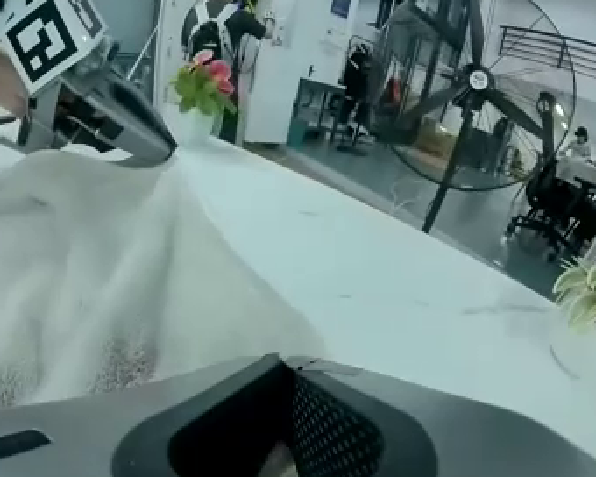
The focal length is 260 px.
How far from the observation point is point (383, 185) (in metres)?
2.14

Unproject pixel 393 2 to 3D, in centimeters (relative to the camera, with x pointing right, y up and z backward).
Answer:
(159.6, 377.2, -327.5)

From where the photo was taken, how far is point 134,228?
0.19m

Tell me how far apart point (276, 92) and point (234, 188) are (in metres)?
2.76

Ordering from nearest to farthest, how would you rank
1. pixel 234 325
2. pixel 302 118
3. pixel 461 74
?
pixel 234 325 < pixel 461 74 < pixel 302 118

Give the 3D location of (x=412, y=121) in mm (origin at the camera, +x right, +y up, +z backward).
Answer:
(436, 434, -907)

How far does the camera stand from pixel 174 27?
5.817 ft

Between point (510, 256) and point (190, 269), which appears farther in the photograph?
point (510, 256)

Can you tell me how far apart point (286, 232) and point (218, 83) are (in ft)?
0.93

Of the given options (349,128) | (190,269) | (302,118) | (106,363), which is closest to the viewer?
(106,363)

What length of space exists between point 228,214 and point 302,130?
2.99 m

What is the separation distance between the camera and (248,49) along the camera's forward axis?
2.23 metres

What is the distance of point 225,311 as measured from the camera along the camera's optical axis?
0.14 meters

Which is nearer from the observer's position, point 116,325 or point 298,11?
point 116,325

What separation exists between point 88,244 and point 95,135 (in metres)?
0.11

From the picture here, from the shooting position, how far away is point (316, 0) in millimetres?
2523

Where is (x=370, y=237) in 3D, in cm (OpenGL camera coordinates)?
(7.1, 0.1, -25.4)

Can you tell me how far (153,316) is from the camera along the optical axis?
0.13 m

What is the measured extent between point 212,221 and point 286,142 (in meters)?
2.96

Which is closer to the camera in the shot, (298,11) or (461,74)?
(461,74)

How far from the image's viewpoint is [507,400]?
0.12 m

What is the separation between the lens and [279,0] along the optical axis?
2.22 m

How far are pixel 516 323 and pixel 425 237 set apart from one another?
128mm
